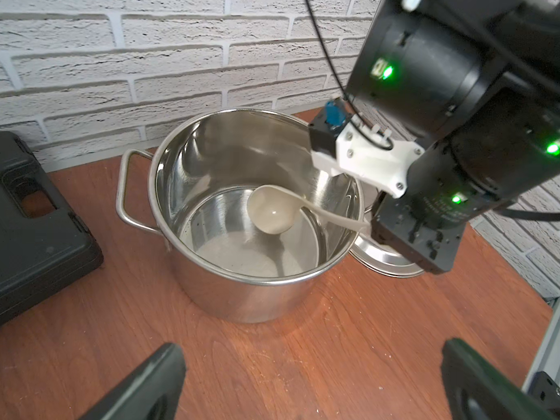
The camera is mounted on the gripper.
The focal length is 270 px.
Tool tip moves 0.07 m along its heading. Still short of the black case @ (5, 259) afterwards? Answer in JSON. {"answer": true}
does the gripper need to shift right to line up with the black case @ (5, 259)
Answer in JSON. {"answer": false}
